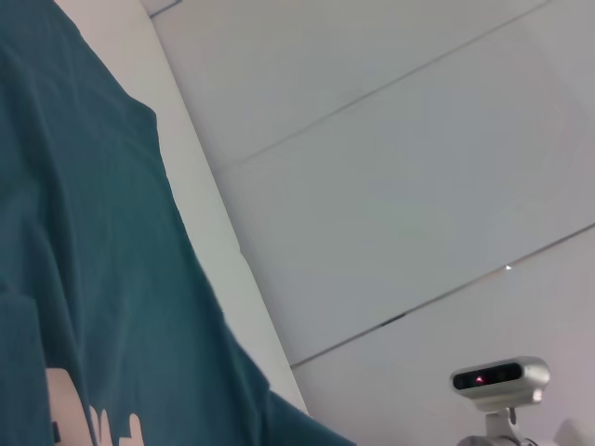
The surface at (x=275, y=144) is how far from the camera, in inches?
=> 40.7 in
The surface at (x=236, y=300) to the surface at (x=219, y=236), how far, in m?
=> 0.125 m
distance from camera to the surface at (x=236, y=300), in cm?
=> 74.7 cm
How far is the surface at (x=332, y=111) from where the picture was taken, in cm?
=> 102.6 cm
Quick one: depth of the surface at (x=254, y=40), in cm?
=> 110.8 cm
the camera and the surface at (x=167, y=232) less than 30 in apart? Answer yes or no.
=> yes
